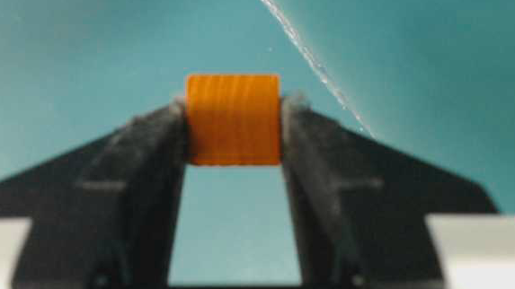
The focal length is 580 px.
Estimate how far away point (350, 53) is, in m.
0.330
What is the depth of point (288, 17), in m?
0.333
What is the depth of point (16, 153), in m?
0.314
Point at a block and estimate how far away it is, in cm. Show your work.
Position in the image: (233, 118)
Edges: (232, 74), (232, 165)
Apparent size = 165 - 74 = 91 px
Actual size ≈ 2.3 cm
Depth = focal length × actual size / apparent size = 580 × 2.3 / 91 = 14.7 cm
